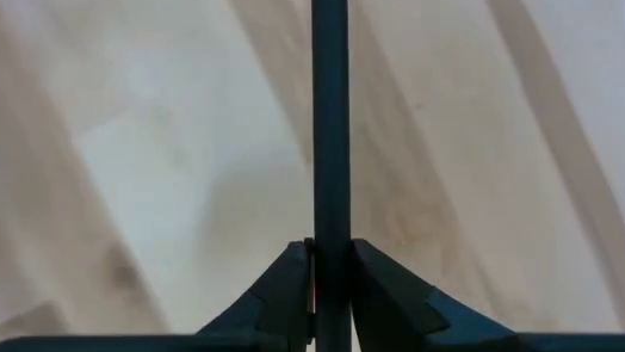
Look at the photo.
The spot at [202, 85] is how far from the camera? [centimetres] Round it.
16 centimetres
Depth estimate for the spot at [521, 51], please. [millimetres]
162 millimetres
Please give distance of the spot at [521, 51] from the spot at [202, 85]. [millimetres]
132 millimetres
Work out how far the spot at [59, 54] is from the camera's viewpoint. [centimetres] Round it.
16 centimetres
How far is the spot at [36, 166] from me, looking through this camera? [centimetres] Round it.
16 centimetres
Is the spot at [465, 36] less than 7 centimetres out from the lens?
No
